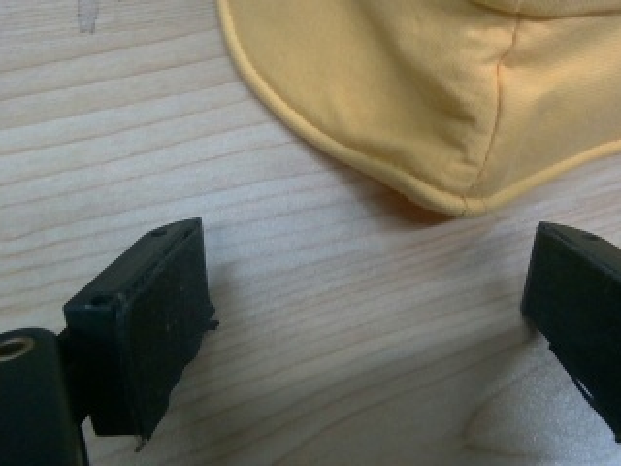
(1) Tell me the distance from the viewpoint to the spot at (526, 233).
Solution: 109 mm
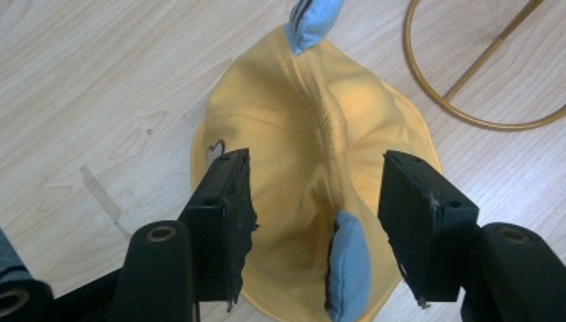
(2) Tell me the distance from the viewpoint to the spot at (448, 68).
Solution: 281 mm
